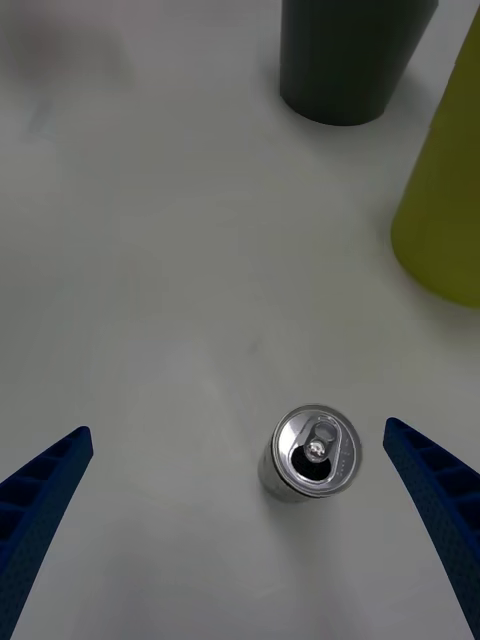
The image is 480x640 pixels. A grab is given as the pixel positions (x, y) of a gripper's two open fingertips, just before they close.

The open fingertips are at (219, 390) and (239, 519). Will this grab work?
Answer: No

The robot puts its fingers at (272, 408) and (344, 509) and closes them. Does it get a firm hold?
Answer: Yes

